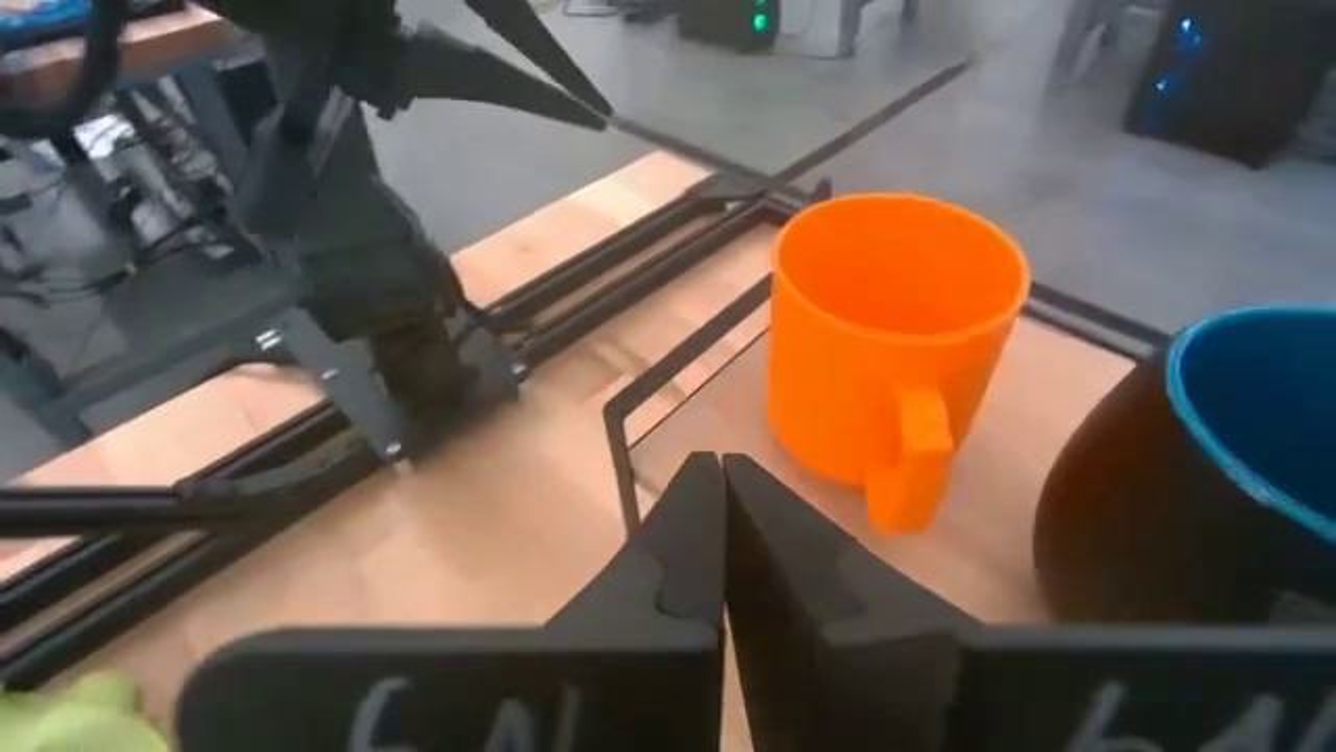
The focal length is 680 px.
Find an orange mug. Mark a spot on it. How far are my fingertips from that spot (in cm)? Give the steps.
Where the fingertips would meet: pixel (732, 492), depth ≈ 10.9 cm
Orange mug: pixel (888, 343), depth ≈ 21.0 cm
Ahead = object depth − fingertip depth = 21.0 − 10.9 = 10.1 cm
Right of the fingertips ≈ 5.8 cm
Down from the fingertips ≈ -2.9 cm
Straight-line distance = √(ahead² + right² + down²) = √(10.1² + 5.8² + (-2.9)²) = 12.0 cm
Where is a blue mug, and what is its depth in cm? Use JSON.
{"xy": [1232, 491], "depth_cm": 14.7}
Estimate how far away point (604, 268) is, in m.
0.642
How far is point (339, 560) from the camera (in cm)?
43.9
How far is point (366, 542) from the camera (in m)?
0.449
